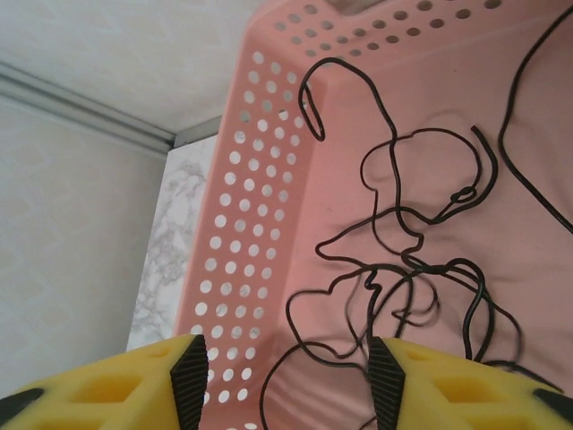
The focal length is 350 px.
Quick check: how far is the surface at [275, 322] from the pink perforated plastic basket seen at [235, 224]?
(A) 8.3 centimeters (B) 3.1 centimeters (C) 5.0 centimeters (D) 13.6 centimeters
Answer:
A
How far back from the lens is the pink perforated plastic basket seen at [235, 224]?
(A) 15.7 centimeters (B) 24.6 centimeters
Answer:
B
is the surface at [165, 52] further away than 44 centimeters from cam
(A) No (B) Yes
Answer:
A
Give the depth of the surface at [120, 278] relative to the camera.
(A) 100.2 centimeters (B) 52.2 centimeters
Answer:
B
Is the surface at [506, 322] or the surface at [275, 322] the nearer one?
(A) the surface at [275, 322] (B) the surface at [506, 322]
Answer:
B
distance from camera to the surface at [237, 131]?
(A) 24.3 centimeters (B) 7.2 centimeters (C) 13.2 centimeters (D) 44.8 centimeters
Answer:
A
